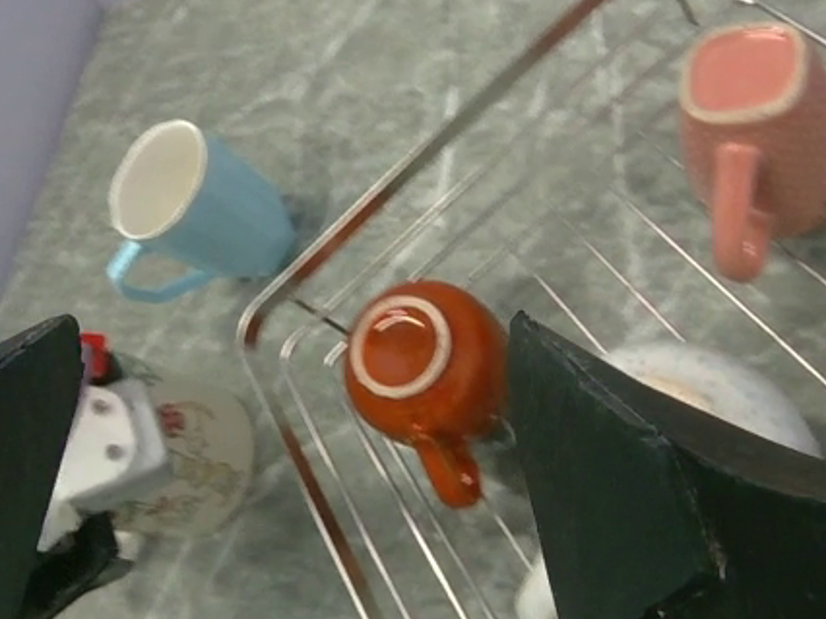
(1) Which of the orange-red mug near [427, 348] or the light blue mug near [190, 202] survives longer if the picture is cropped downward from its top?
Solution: The orange-red mug
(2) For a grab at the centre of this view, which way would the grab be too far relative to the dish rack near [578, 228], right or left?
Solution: Left
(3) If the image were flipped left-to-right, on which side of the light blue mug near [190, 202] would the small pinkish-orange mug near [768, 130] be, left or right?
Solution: Left
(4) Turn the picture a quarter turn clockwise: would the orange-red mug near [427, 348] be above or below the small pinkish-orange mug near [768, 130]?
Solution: Above
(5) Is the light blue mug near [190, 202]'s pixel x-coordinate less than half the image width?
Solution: Yes
